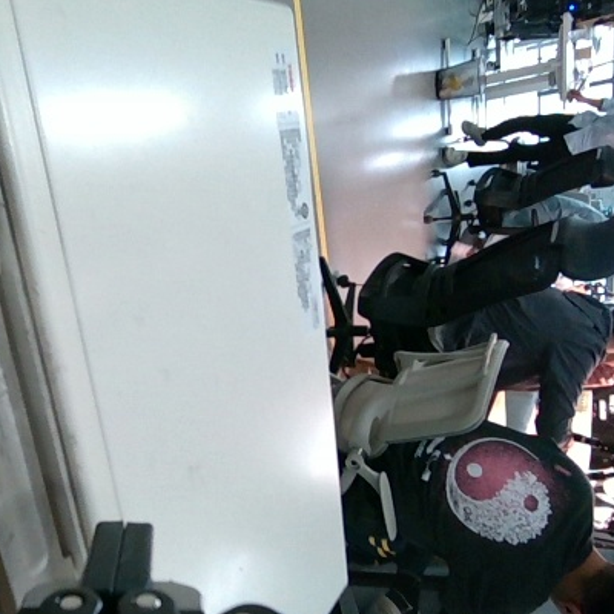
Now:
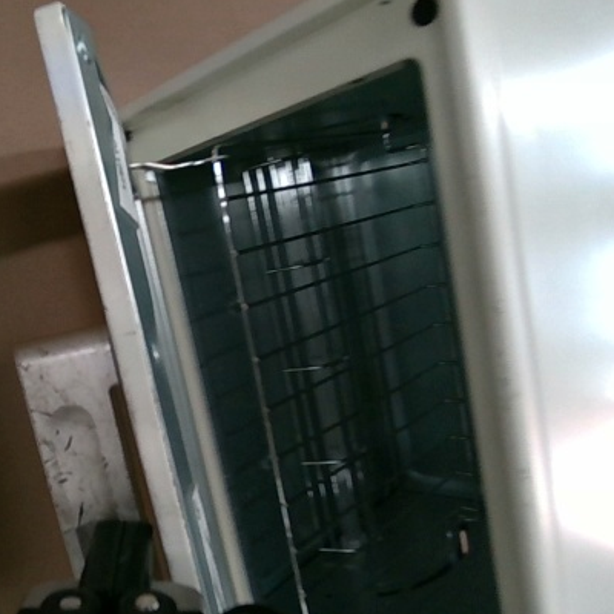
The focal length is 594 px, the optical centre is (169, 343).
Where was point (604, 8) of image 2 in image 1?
[202, 21]
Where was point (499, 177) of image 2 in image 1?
[33, 167]
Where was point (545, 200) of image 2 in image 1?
[103, 191]
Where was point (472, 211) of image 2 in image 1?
[9, 197]
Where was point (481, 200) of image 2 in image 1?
[15, 188]
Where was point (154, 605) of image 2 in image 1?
on the gripper
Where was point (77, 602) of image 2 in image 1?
on the gripper
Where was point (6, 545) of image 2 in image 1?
out of view
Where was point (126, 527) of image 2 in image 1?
on the gripper
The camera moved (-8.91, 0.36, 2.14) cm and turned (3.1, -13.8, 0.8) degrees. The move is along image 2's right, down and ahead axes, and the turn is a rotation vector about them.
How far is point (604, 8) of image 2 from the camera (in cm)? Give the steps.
Same point in image 1: (202, 21)
Lens distortion: small
Corrected for the turn = (202, 21) rotated by (-3.1, 13.8, -0.8) degrees = (343, 48)
Parallax in x = 343 − 604 = -261 px
Pixels from centre = 343 − 169 = 174 px
Depth = (focal length × move right − pixels from centre × move ahead) / parallax = (594 × (-8.91) − 174 × 2.14) / (-261) = (-5292.54 − 372.36) / (-261) = -5664.9 / (-261) = 21.7 cm
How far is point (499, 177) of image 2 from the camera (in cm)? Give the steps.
Same point in image 1: (33, 167)
Lens distortion: small
Corrected for the turn = (33, 167) rotated by (-3.1, 13.8, -0.8) degrees = (177, 206)
Parallax in x = 177 − 499 = -322 px
Pixels from centre = 177 − 169 = 8 px
Depth = (focal length × move right − pixels from centre × move ahead) / parallax = (594 × (-8.91) − 8 × 2.14) / (-322) = (-5292.54 − 17.12) / (-322) = -5309.66 / (-322) = 16.5 cm
